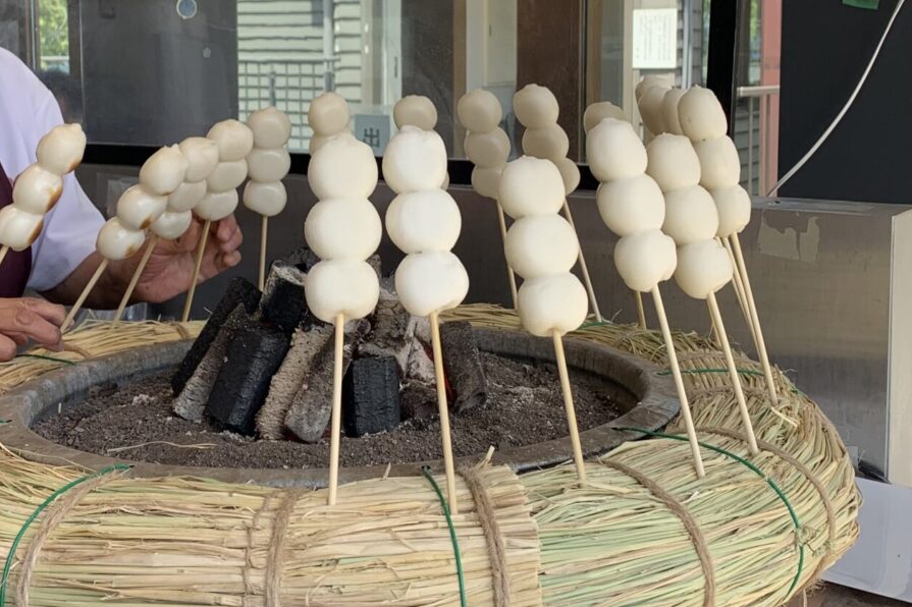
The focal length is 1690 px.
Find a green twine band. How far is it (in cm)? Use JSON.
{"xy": [13, 554], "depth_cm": 123.8}
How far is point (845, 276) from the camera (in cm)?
219.9
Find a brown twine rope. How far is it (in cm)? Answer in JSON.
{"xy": [695, 541], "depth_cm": 125.0}
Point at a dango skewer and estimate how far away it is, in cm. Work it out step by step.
Location: (427, 251)
Opposite edges: (408, 125), (456, 510)
Size in pixels = sqrt((456 - 408)^2 + (510 - 125)^2) = 388 px
True size: about 28.3 cm
Depth = focal length * true size / size in pixels = 1690 * 28.3 / 388 = 123.3 cm
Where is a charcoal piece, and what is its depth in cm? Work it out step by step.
Location: (320, 388)
Opposite edges: (297, 437), (355, 320)
Size in pixels = sqrt((355 - 297)^2 + (437 - 320)^2) = 131 px
True size: about 12.2 cm
Depth = focal length * true size / size in pixels = 1690 * 12.2 / 131 = 157.4 cm
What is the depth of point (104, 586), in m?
1.206
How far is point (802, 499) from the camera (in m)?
1.336
